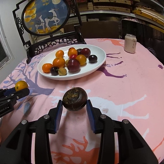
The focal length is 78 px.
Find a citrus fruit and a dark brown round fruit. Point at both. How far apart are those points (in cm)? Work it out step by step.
Citrus fruit: at (21, 85), depth ≈ 15.1 cm
Dark brown round fruit: at (74, 99), depth ≈ 11.1 cm
Gap across the image ≈ 12.7 cm
Depth gap = 15.1 − 11.1 = 4.0 cm
Total distance = √(gap across the image² + depth gap²) = √(12.7² + 4.0²) = 13.3 cm
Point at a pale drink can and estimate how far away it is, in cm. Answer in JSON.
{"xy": [130, 43], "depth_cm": 26.0}
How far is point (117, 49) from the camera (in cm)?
33.3
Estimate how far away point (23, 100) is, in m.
0.20
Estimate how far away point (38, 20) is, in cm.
31.6
